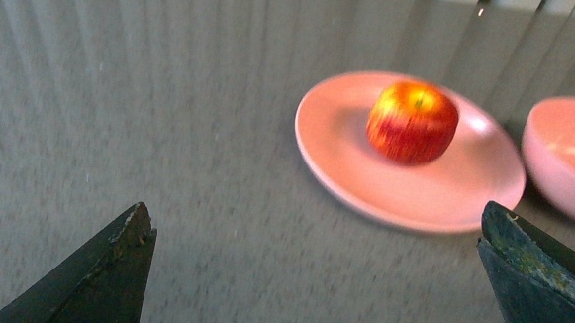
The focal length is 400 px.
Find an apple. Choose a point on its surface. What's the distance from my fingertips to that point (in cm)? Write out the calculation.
Where the fingertips would meet: pixel (308, 207), depth ≈ 10.2 cm
Apple: pixel (413, 122), depth ≈ 30.3 cm
Forward = object depth - fingertip depth = 30.3 - 10.2 = 20.1 cm
Right of the fingertips ≈ 9.8 cm
Down from the fingertips ≈ -2.3 cm
Distance = √(forward² + right² + down²) = √(20.1² + 9.8² + (-2.3)²) = 22.5 cm
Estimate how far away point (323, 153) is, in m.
0.343
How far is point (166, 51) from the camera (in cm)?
47.7
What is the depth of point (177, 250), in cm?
26.8
